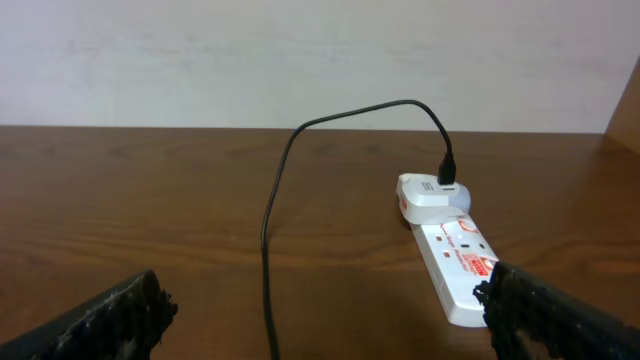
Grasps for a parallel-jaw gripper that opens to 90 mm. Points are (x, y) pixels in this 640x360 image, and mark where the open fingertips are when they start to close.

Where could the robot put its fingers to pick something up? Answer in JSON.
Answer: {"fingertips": [[398, 210], [476, 202]]}

